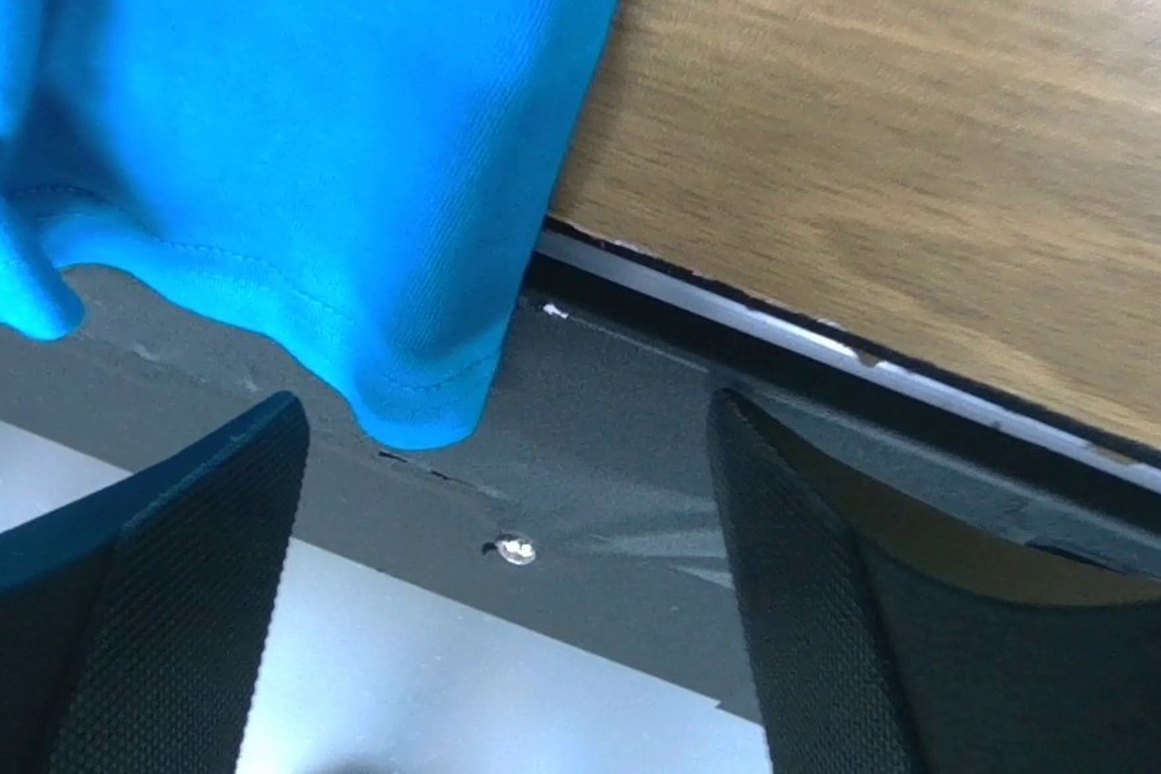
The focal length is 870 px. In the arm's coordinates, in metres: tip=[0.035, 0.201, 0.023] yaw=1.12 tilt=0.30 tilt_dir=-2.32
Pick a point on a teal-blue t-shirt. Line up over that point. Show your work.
Teal-blue t-shirt: at (179, 48)
Going straight down, the gripper lands at: (535, 342)
Gap right in the image ≈ -0.048 m
Gap up in the image ≈ 0.059 m
Image right, in the arm's axes = (cos(yaw), sin(yaw)) = (cos(1.12), sin(1.12)) = (0.436, 0.900)
Image up, in the arm's axes = (-sin(yaw), cos(yaw)) = (-0.900, 0.436)
Move = gap right × image right + gap up × image up = -0.048 × (0.436, 0.900) + 0.059 × (-0.900, 0.436) = (-0.074, -0.017) m
Target = tip + move = (0.035, 0.201) + (-0.074, -0.017) = (-0.039, 0.184) m
Distance to move = √((-0.074)² + (-0.017)²) = 0.076 m
Lined up already (within 0.02 m)? 0.076 ≥ 0.02, so no
